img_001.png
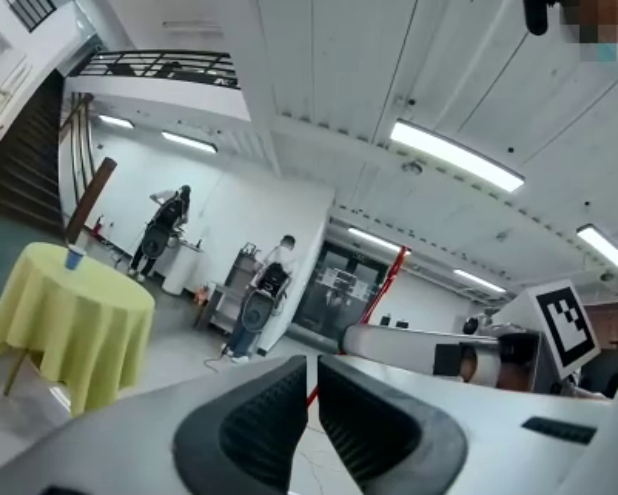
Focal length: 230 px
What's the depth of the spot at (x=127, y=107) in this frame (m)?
3.1
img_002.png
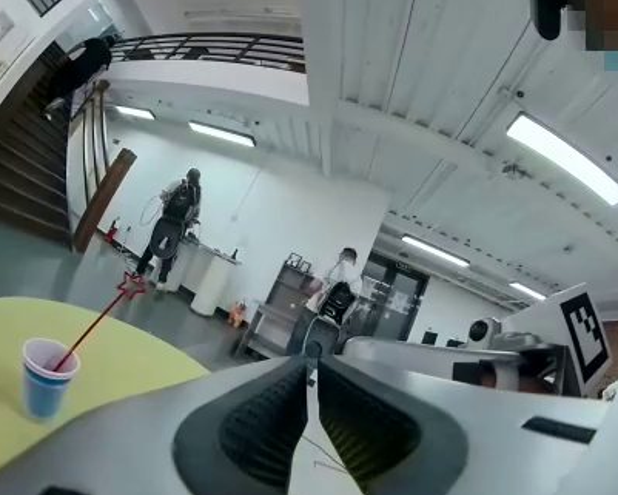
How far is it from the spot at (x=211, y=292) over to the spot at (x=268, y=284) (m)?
0.7
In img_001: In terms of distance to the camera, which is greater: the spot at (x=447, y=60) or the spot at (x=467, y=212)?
spot at (x=467, y=212)
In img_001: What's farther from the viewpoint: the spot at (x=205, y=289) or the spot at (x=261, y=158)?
spot at (x=261, y=158)
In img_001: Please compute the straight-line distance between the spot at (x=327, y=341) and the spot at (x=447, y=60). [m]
5.2
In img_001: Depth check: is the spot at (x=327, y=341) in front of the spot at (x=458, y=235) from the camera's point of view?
no
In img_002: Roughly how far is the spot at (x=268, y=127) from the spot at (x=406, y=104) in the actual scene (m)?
1.9
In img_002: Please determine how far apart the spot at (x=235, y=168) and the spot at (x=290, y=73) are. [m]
1.7
